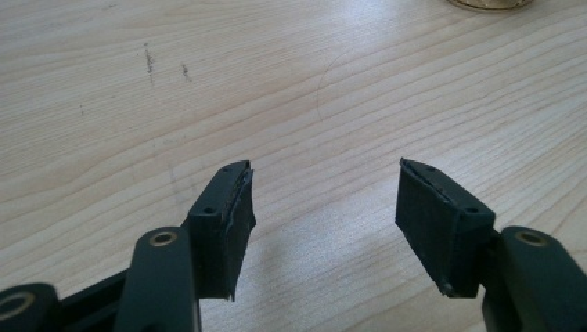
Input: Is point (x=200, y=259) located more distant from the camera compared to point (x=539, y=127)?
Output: No
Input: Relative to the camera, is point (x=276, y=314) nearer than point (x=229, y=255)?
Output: No
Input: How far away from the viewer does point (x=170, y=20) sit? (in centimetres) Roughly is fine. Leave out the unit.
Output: 21
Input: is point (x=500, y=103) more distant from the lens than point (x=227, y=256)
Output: Yes
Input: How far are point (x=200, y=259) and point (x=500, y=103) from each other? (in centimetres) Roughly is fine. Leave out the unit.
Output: 17
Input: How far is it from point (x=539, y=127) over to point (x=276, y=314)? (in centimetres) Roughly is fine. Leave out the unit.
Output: 16
